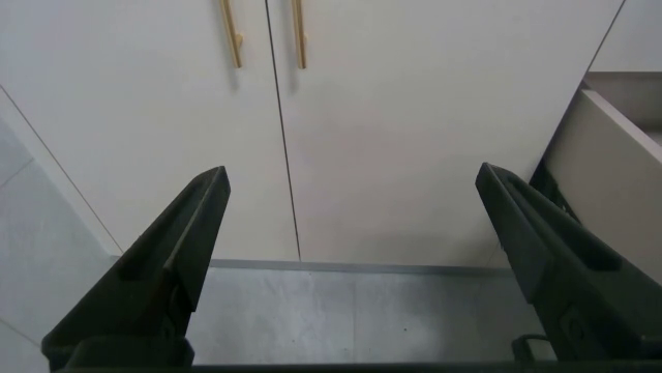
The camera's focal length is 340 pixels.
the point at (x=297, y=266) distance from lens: 85cm.
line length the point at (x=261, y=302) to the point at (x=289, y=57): 59cm.
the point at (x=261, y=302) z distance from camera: 80cm.
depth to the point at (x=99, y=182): 59cm.
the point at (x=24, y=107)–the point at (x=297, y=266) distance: 61cm.
